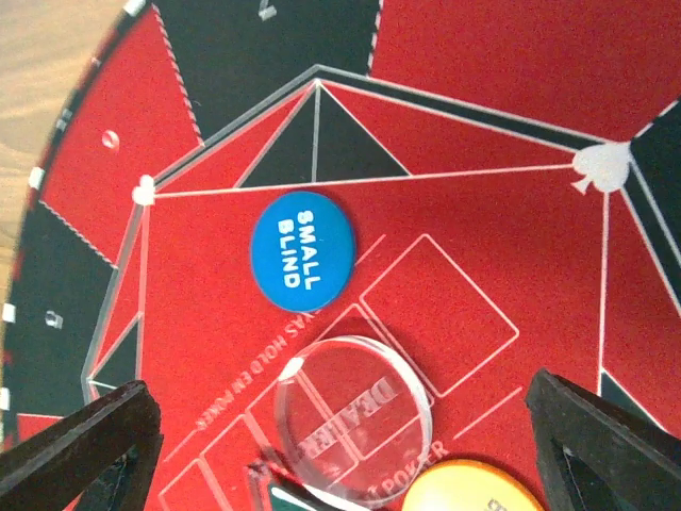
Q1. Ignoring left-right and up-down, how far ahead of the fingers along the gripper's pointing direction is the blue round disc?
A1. 8.0 centimetres

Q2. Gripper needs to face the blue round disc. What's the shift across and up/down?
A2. Left 1.6 centimetres / up 0.5 centimetres

